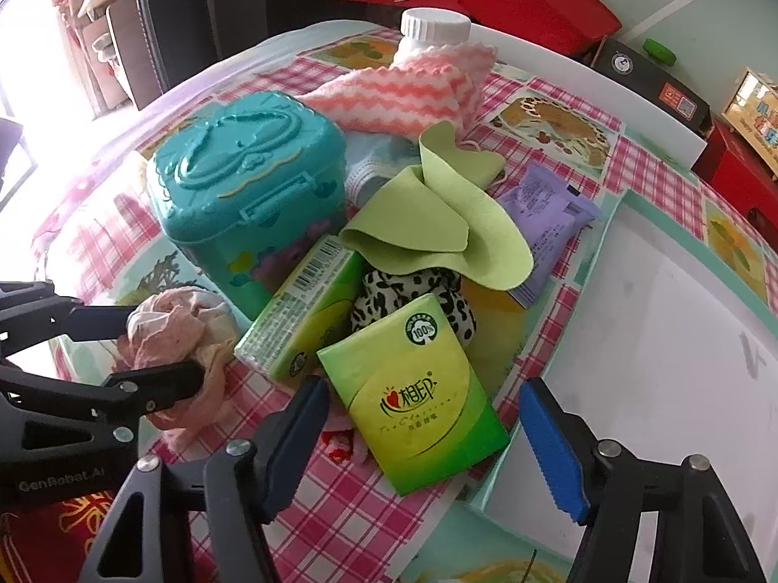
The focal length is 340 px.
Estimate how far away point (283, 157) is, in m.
0.10
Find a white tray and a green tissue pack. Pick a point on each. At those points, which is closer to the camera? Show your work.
White tray: pixel (688, 343), depth: about 17.2 cm
Green tissue pack: pixel (415, 393), depth: about 10.9 cm
Compare the depths: 10.9 < 17.2
Closer: green tissue pack
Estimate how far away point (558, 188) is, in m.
0.21
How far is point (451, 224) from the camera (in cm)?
14.0
